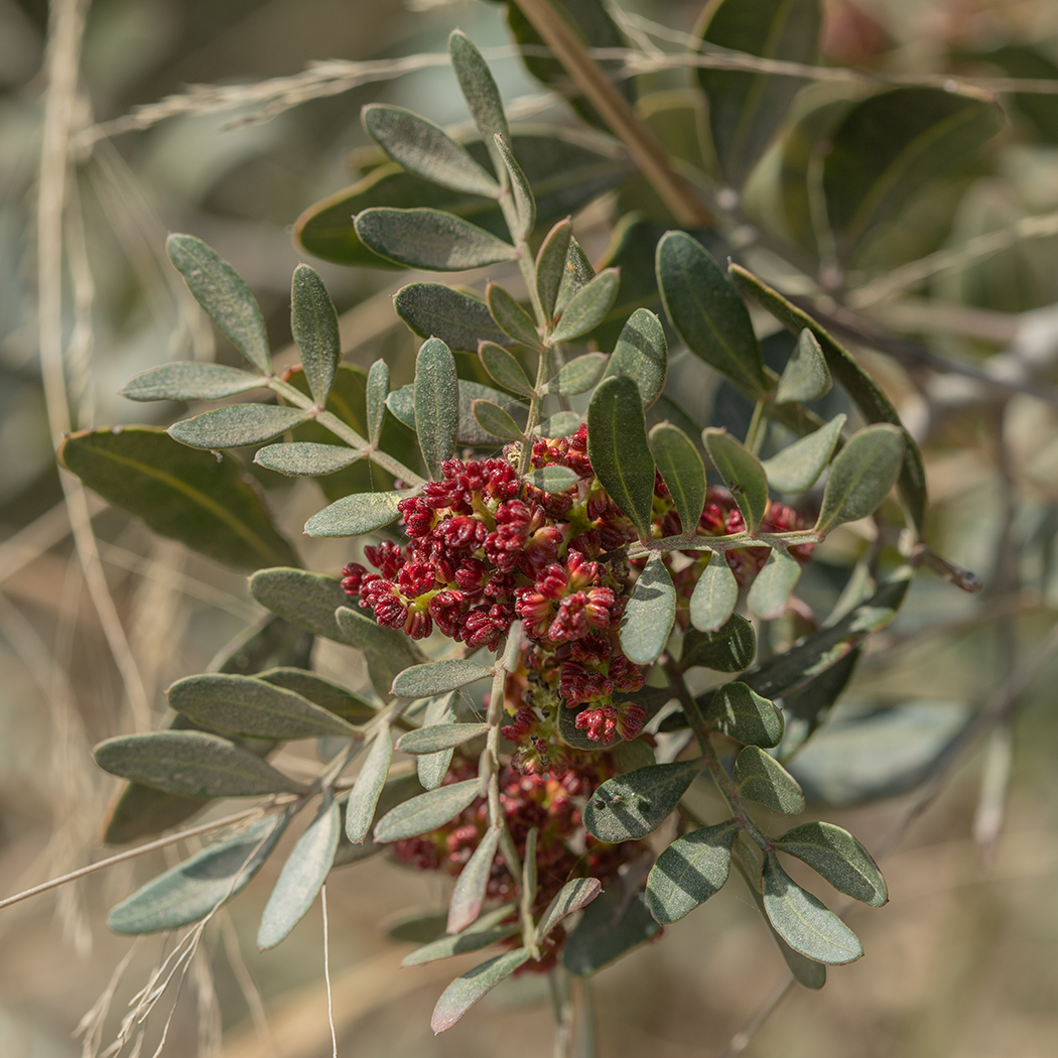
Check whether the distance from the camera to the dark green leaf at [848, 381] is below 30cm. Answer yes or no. Yes
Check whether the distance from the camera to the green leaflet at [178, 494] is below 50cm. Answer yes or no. Yes
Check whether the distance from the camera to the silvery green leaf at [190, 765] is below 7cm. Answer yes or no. No
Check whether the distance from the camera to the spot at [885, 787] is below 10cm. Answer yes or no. No
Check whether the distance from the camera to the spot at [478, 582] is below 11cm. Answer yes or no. No
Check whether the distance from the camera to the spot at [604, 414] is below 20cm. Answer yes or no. Yes
